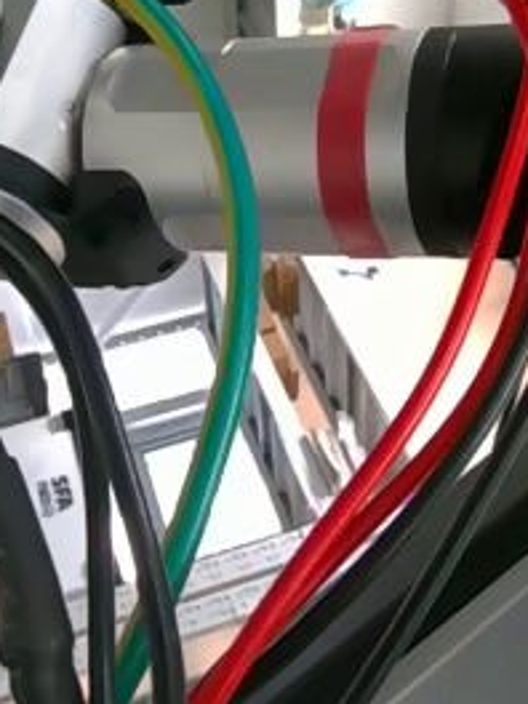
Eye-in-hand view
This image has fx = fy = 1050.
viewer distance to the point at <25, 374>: 3.253 m
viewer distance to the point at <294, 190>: 0.417 m
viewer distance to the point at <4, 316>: 3.324 m
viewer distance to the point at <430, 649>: 0.202 m
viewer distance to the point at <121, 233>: 0.447 m
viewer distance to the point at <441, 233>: 0.402 m
